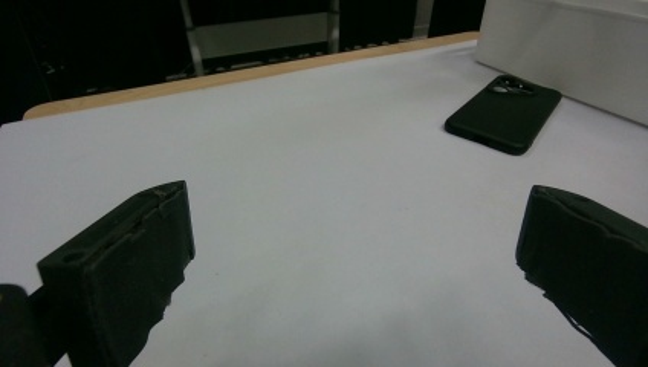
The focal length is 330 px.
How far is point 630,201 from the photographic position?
24.6cm

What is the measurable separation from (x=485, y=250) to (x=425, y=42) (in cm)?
52.8

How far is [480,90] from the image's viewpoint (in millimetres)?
379

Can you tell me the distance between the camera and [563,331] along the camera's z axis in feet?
0.548

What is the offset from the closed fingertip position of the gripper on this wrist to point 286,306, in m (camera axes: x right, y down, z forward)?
(-0.030, 0.059, 0.063)

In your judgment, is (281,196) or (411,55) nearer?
(281,196)

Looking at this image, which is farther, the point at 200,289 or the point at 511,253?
the point at 511,253

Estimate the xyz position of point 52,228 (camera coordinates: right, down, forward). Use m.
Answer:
(-0.177, 0.030, 0.215)

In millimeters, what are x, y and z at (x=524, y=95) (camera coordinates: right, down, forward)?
(227, -98, 368)

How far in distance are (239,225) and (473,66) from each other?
16.36 inches

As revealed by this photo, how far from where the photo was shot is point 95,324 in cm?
5.5

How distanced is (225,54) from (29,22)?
2.771 feet

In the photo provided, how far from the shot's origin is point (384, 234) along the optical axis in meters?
0.217

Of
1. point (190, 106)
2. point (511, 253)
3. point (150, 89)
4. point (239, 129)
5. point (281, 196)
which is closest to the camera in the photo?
point (511, 253)

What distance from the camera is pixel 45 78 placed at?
1.123m

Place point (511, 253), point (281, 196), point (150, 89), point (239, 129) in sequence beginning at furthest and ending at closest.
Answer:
point (150, 89), point (239, 129), point (281, 196), point (511, 253)

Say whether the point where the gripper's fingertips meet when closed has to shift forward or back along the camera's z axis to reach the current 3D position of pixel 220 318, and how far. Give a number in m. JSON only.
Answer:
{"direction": "forward", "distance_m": 0.057}

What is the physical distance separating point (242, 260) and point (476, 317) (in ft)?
0.438

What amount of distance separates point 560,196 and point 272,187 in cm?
19.8

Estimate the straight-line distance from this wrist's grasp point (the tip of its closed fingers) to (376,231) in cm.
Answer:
11.3

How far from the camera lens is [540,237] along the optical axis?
0.083 metres

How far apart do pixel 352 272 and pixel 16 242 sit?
0.209 metres

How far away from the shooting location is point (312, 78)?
0.429m

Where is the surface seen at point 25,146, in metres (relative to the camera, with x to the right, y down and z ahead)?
(-0.266, -0.033, 0.294)

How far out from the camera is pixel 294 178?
0.864 feet

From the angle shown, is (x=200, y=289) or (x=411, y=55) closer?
(x=200, y=289)

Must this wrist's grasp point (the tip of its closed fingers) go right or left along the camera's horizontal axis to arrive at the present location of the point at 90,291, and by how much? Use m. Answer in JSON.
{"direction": "left", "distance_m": 0.049}
